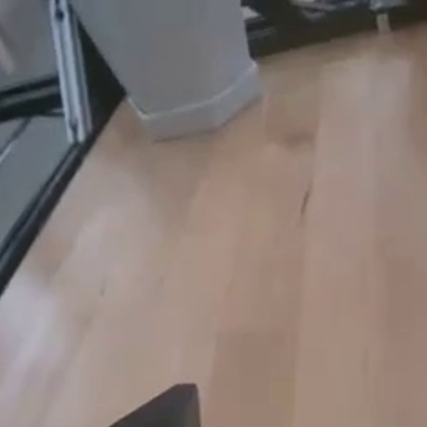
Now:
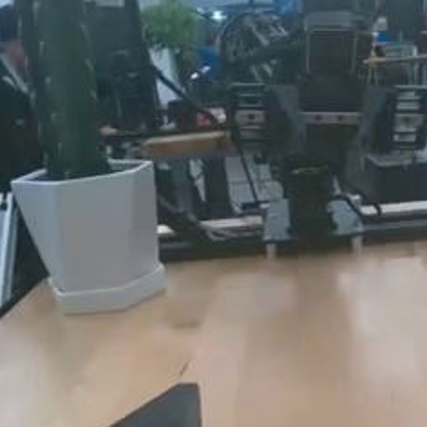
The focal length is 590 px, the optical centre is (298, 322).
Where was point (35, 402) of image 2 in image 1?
[145, 256]
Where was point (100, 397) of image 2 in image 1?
[215, 243]
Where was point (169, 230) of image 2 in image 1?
[255, 13]
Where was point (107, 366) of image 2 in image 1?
[215, 202]
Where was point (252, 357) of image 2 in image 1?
[384, 173]
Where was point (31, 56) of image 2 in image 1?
out of view
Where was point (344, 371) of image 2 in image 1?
out of view
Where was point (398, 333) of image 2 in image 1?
out of view
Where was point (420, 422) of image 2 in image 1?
out of view
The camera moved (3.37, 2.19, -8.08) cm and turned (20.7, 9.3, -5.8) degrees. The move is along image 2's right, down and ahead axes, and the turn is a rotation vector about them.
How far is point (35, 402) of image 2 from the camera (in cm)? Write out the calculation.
Same point in image 1: (145, 256)
Lens distortion: small
Corrected for the turn = (145, 256) rotated by (-20.7, -9.3, 5.8) degrees = (29, 453)
Disparity in y = 453 - 402 = 51 px
Pixels from centre = 453 - 322 = 131 px
Depth = (focal length × move down - pixels from centre × move ahead) / disparity = (590 × 2.19 - 131 × (-8.08)) / 51 = (1292.1 - (-1058.48)) / 51 = 2350.58 / 51 = 46.1 cm
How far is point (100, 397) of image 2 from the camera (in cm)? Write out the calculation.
Same point in image 1: (215, 243)
Lens distortion: small
Corrected for the turn = (215, 243) rotated by (-20.7, -9.3, 5.8) degrees = (109, 446)
Disparity in y = 446 - 397 = 49 px
Pixels from centre = 446 - 322 = 124 px
Depth = (focal length × move down - pixels from centre × move ahead) / disparity = (590 × 2.19 - 124 × (-8.08)) / 49 = (1292.1 - (-1001.92)) / 49 = 2294.02 / 49 = 46.8 cm
